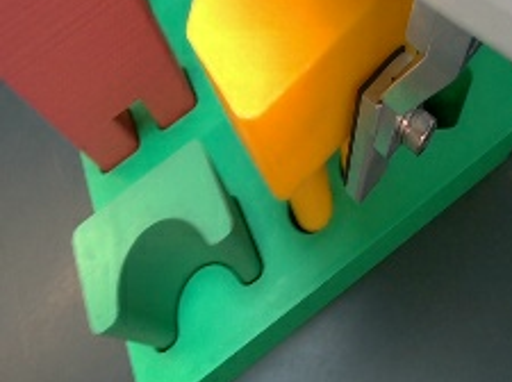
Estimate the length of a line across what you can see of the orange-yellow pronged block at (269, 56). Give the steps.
Real size ≈ 5.7 cm
Edges: (189, 24), (355, 92)
Apparent size = √((355 - 189)² + (92 - 24)²) = 179 px
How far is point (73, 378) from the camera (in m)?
0.23
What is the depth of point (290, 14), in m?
0.10
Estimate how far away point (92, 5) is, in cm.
14.5
